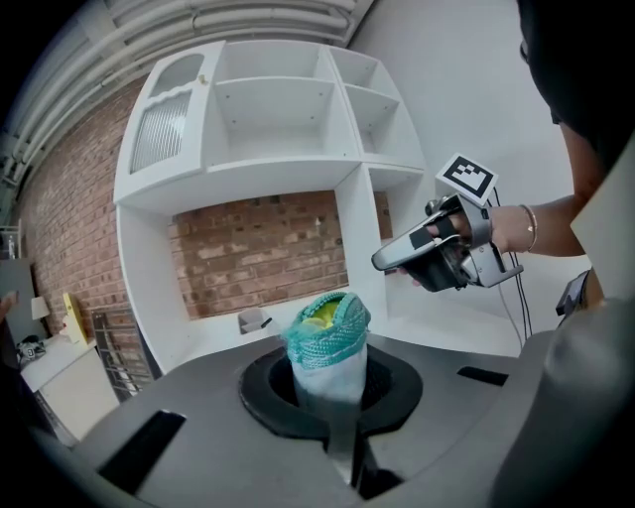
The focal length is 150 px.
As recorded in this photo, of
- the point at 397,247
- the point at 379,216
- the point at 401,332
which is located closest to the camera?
the point at 397,247

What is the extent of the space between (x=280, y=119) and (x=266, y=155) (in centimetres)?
16.7

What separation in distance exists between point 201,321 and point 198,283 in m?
0.165

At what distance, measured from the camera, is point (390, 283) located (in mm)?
690

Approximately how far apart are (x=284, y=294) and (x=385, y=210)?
637mm

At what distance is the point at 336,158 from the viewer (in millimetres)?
359

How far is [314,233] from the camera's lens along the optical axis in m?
0.677

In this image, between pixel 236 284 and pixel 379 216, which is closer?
pixel 236 284

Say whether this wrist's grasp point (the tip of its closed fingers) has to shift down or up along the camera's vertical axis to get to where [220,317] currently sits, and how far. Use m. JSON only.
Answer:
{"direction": "down", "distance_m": 0.196}

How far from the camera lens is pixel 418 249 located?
0.153 metres

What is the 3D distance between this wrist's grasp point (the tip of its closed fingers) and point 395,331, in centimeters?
40.8

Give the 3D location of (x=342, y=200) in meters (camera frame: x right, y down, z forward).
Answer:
(0.074, -0.198, 0.550)

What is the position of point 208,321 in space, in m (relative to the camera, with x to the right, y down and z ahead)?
(-0.449, 0.272, 0.479)

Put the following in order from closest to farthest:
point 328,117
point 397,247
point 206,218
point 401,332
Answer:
point 397,247, point 401,332, point 328,117, point 206,218

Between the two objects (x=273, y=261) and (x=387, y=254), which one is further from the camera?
(x=273, y=261)

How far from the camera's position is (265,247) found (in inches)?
24.25

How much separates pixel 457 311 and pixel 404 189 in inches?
20.36

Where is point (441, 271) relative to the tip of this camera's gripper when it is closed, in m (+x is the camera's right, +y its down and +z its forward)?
(0.147, -0.029, 0.059)

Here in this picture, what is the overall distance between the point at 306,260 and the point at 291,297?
0.181 metres

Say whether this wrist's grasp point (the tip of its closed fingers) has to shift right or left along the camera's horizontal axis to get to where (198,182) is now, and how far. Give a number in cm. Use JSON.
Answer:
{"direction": "left", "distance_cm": 32.3}

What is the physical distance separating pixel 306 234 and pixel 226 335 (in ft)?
1.759

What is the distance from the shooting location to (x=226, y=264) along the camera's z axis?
1.866 feet

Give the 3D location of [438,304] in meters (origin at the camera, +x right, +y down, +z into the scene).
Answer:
(0.443, 0.198, 0.483)

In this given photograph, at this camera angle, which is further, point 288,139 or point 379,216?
point 379,216

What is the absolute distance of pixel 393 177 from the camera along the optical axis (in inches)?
19.02

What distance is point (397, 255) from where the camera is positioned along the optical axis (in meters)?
0.170

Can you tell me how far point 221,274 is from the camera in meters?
0.564
